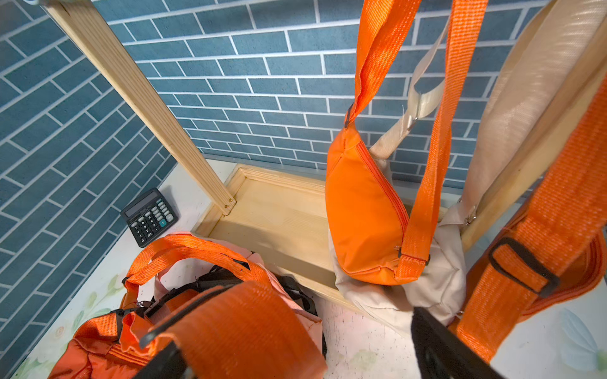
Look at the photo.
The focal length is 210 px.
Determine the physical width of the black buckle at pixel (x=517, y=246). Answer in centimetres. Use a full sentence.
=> Edge to edge, the black buckle at pixel (x=517, y=246) spans 1.9 cm.
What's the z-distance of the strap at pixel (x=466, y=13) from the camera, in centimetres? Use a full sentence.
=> The distance from the camera to the strap at pixel (x=466, y=13) comes out to 11.6 cm.
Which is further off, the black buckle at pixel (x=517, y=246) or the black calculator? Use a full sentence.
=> Of the black buckle at pixel (x=517, y=246) and the black calculator, the one sitting further away is the black calculator.
